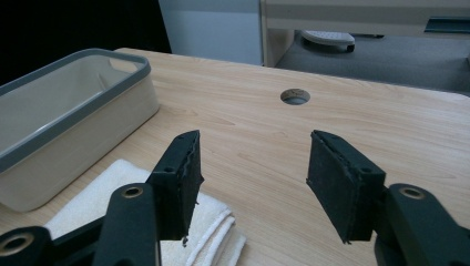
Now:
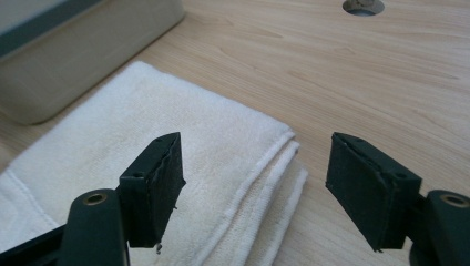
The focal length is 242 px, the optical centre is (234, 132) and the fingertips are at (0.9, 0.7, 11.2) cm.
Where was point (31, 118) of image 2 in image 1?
[28, 206]
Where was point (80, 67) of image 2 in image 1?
[72, 160]
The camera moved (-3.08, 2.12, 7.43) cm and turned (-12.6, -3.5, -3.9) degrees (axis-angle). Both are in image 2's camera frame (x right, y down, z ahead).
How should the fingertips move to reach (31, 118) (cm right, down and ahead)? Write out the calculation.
In image 1: (28, 206)
Lens distortion: small
Corrected for the turn = (28, 206) rotated by (12.6, 3.5, 3.9) degrees = (56, 136)
Disparity in x = 56 - 31 = 25 px
Pixels from centre = 56 - 234 = -178 px
Depth = (focal length * move right - pixels from centre * move ahead) / disparity = (242 * (-3.08) - (-178) * 7.43) / 25 = (-745.36 - (-1322.54)) / 25 = 577.18 / 25 = 23.1 cm
Right of the camera ~ -19.6 cm
Down from the camera ~ -1.4 cm
Offset = (right, down, depth) - fingertips = (-19.6, -1.4, 23.1) - (0.9, 0.7, 11.2) = (-20.5, -2.1, 11.9) cm
Between the fingers? no
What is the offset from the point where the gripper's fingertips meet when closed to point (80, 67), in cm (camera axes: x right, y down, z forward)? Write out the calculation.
In image 1: (72, 160)
Lens distortion: small, but the shift is too small to rely on once the turn is undone
Estimated depth ~ 24.8 cm
Right of the camera ~ -16.0 cm
Down from the camera ~ -6.8 cm
Offset = (right, down, depth) - fingertips = (-16.0, -6.8, 24.8) - (0.9, 0.7, 11.2) = (-16.9, -7.5, 13.6) cm
Between the fingers? no
